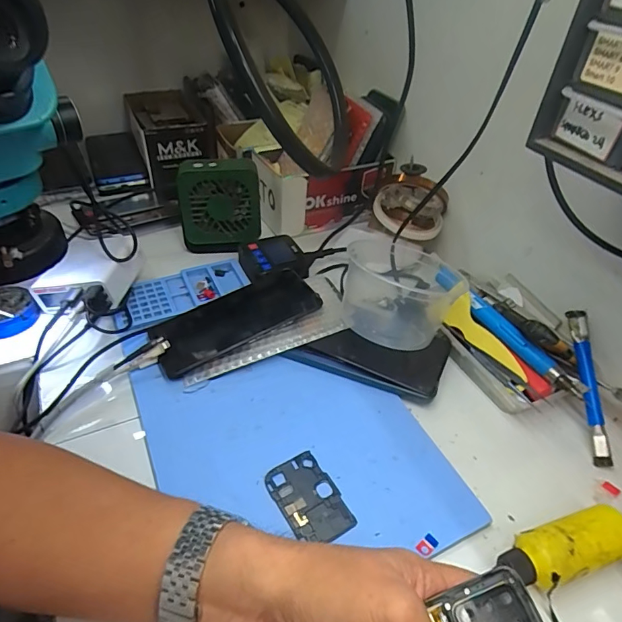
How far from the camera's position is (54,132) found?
0.305m

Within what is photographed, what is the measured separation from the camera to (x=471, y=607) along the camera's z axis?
23.4cm

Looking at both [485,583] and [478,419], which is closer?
[485,583]

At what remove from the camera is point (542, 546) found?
0.302 metres

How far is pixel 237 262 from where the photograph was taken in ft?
1.780

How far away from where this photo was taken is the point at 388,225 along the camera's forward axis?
0.555 m

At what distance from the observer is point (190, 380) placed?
16.15 inches

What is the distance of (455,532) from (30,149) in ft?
1.328

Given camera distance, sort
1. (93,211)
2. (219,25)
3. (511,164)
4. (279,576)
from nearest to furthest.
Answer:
1. (279,576)
2. (219,25)
3. (511,164)
4. (93,211)

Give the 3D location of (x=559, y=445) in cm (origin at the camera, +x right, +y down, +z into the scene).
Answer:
(22.4, 12.2, 40.6)

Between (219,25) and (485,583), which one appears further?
(219,25)

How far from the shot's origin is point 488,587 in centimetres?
24.1

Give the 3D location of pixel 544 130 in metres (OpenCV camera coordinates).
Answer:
(0.157, -0.122, 0.302)

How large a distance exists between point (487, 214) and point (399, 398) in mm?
256

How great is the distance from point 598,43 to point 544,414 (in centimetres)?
31.0

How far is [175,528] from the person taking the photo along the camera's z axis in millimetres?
247

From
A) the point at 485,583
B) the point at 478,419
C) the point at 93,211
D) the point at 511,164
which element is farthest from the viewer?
the point at 93,211

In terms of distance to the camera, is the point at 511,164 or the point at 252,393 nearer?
the point at 252,393

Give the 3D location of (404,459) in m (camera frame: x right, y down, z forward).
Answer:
(0.077, 0.123, 0.373)

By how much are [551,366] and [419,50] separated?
1.392ft

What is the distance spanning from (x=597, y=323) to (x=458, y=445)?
0.581 feet

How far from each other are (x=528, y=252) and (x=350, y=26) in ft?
1.436

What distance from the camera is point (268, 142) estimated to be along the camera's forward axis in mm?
635
